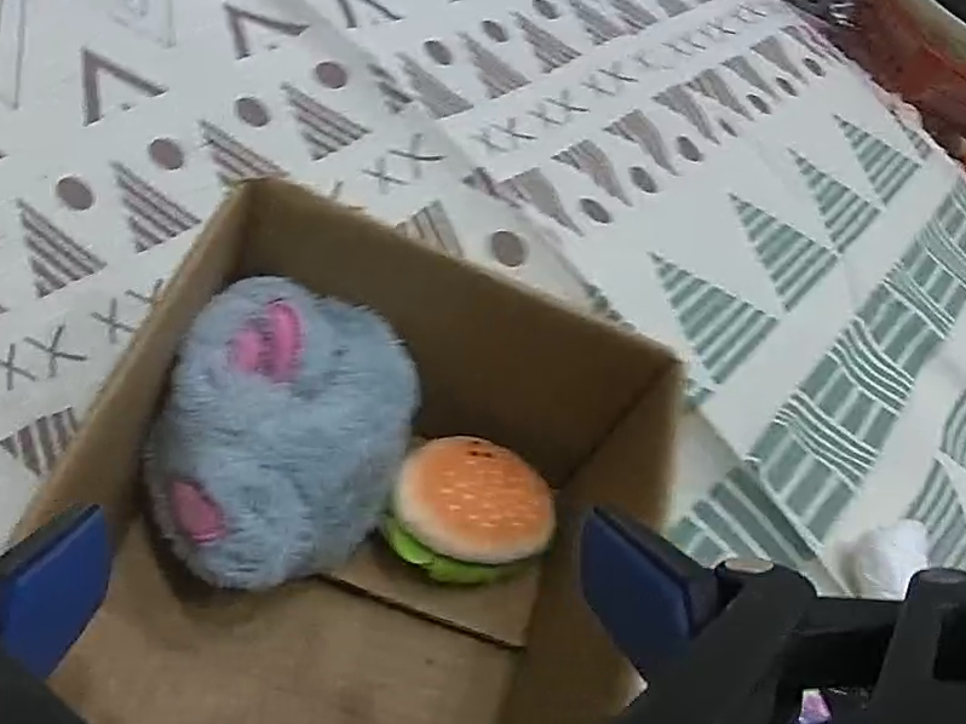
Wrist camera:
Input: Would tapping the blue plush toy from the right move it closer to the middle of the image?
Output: no
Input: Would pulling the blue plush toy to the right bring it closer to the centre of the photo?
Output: yes
